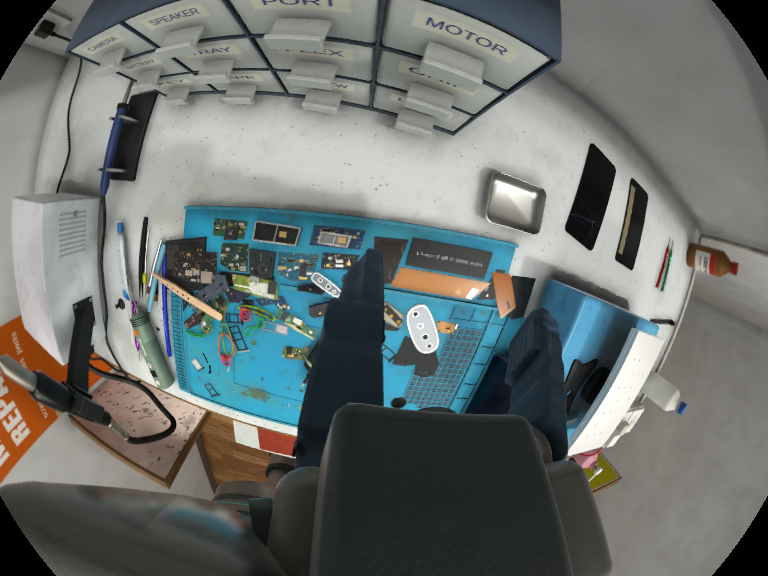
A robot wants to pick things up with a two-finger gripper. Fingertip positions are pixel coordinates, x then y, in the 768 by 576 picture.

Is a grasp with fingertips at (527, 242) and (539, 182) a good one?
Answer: Yes

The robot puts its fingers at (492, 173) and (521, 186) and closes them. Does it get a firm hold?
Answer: No

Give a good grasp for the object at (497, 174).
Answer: [[507, 237], [518, 172]]

